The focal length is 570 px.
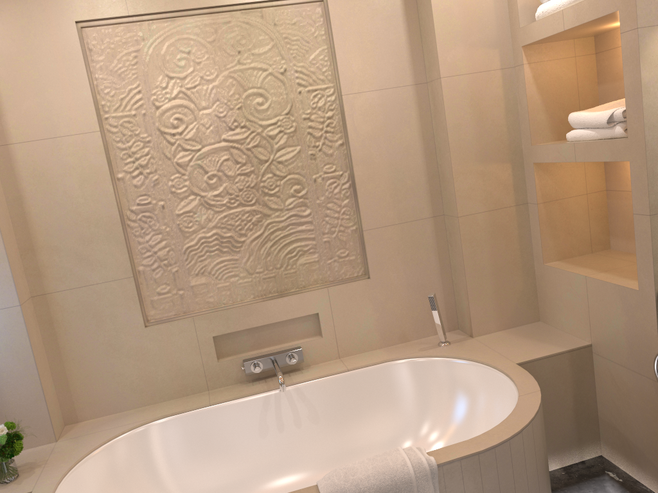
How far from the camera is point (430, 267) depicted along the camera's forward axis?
284 cm

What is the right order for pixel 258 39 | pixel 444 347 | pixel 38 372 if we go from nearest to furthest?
pixel 38 372
pixel 258 39
pixel 444 347

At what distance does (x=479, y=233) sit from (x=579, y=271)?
1.54 ft

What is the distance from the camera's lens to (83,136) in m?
2.39

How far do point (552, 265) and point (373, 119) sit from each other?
109 cm

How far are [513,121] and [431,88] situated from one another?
0.42m

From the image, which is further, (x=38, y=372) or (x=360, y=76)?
(x=360, y=76)

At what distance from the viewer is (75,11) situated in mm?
2326

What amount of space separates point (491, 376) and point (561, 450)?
1.61ft

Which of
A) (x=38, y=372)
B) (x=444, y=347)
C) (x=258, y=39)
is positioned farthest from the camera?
(x=444, y=347)

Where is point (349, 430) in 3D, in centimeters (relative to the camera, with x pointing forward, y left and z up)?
(258, -9, -83)

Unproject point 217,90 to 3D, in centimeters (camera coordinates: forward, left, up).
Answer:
(252, 49, 69)

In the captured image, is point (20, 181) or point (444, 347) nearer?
point (20, 181)

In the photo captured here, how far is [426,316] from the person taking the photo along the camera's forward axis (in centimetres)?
287

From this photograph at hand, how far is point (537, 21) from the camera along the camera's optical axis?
241 centimetres

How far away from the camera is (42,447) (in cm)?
236

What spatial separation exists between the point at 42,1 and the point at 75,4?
12 cm

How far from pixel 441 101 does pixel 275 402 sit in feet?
5.11

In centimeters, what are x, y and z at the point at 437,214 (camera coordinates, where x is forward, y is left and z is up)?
(281, -53, 16)

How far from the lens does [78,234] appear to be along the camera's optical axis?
2.44m

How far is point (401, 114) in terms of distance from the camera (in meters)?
2.70

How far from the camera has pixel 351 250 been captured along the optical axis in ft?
9.05

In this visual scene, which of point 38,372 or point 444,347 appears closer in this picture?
point 38,372
